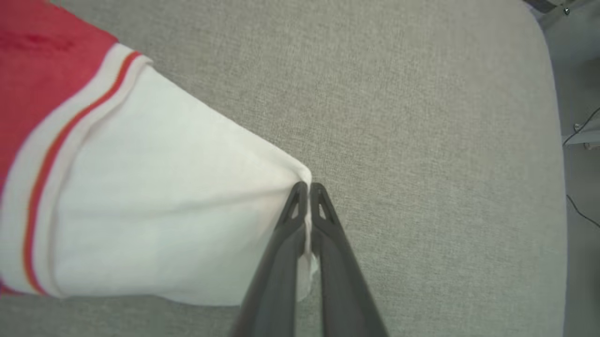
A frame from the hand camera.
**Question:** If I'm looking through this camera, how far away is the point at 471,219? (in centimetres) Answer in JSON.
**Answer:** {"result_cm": 15.4}

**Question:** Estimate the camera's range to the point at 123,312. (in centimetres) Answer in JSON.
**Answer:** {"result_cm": 10.4}

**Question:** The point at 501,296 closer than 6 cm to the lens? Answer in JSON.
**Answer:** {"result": false}

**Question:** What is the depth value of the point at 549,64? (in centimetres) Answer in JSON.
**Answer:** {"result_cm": 21.3}

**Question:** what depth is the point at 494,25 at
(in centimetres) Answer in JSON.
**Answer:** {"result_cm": 19.6}

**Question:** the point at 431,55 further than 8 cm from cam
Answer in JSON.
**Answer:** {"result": true}

